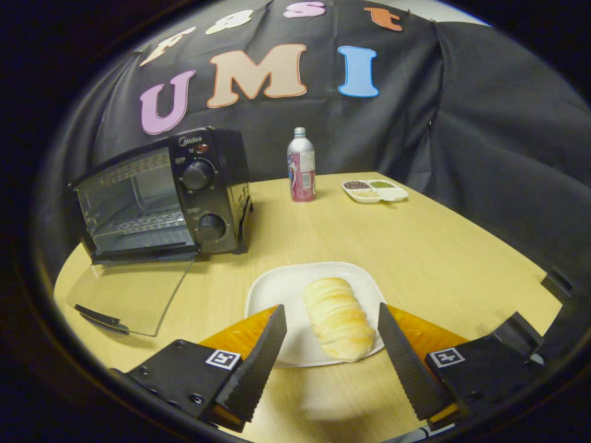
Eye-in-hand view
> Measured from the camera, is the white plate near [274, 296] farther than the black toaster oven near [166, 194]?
No
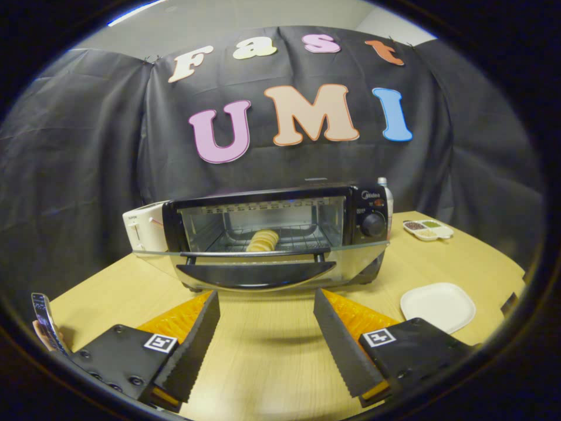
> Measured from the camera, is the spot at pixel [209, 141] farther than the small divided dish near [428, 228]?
Yes
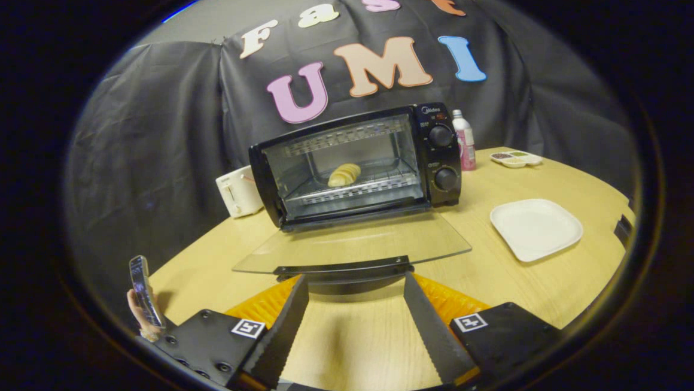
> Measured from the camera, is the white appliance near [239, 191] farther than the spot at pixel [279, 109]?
No
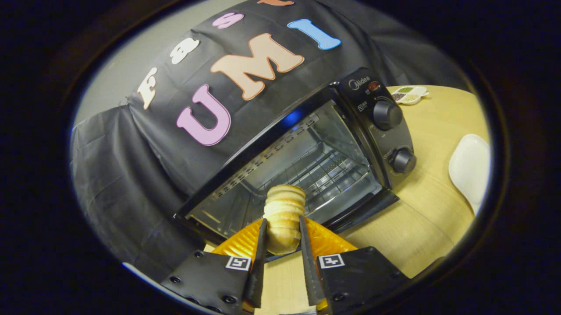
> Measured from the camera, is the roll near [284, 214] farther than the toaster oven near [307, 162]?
No
